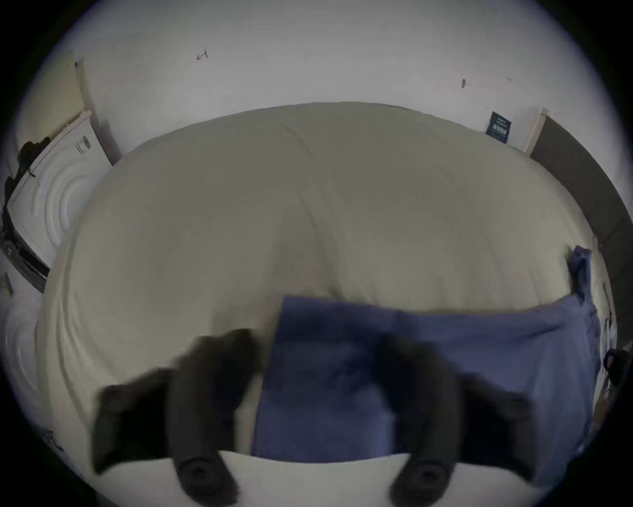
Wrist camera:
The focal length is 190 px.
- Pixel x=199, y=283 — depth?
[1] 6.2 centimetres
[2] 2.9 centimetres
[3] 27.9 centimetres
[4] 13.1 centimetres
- 4
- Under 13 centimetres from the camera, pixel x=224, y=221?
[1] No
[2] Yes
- 1
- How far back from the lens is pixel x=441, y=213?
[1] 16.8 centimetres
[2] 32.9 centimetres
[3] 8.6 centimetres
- 1
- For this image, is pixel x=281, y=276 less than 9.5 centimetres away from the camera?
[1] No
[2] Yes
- 1
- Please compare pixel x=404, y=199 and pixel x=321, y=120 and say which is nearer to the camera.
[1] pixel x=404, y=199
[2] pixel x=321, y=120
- 1
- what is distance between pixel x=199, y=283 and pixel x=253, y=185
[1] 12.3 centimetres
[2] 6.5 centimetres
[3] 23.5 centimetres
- 1
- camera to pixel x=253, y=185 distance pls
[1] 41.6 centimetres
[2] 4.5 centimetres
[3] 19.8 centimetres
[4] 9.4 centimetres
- 3
